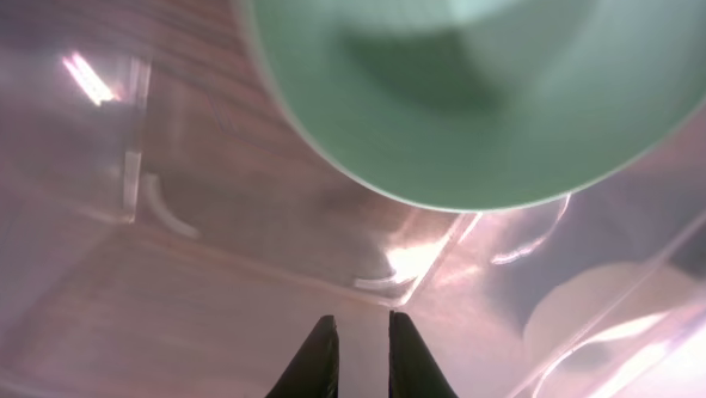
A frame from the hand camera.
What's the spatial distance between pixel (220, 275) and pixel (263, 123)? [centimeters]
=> 9.9 centimeters
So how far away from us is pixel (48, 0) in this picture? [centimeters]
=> 15.0 centimeters
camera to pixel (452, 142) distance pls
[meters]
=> 0.165 meters
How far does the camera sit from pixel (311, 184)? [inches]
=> 7.5 inches
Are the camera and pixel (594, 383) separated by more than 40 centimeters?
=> No
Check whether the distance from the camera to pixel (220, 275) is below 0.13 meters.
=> No
